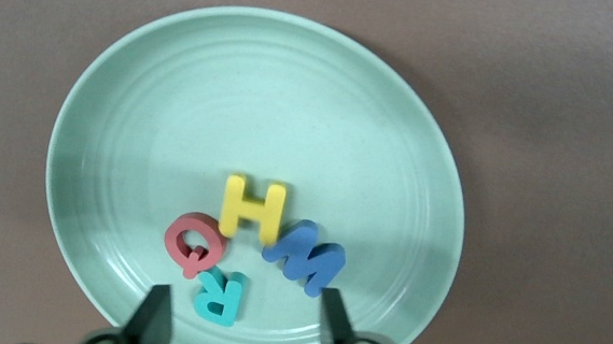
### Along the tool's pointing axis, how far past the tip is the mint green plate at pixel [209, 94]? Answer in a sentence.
The approach depth from the fingertips to the mint green plate at pixel [209, 94] is about 0.047 metres.

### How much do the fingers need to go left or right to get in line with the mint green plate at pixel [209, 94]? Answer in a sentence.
Lining my fingers up with the mint green plate at pixel [209, 94] takes a sideways move of 0.020 metres to the left.

